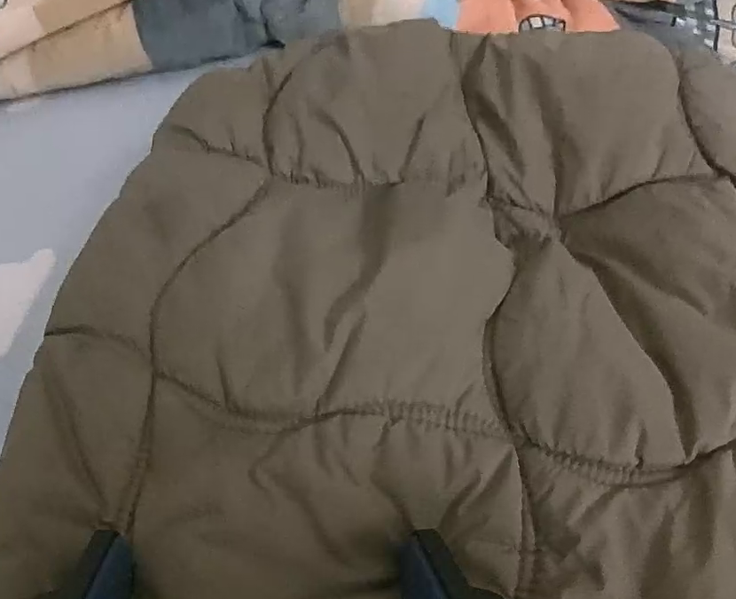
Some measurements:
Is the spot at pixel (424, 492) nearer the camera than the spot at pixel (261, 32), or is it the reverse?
The spot at pixel (424, 492)
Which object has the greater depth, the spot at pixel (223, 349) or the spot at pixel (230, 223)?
The spot at pixel (230, 223)
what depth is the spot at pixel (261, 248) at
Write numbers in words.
Sixteen centimetres
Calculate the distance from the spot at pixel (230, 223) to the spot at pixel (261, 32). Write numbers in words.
Thirty-eight centimetres
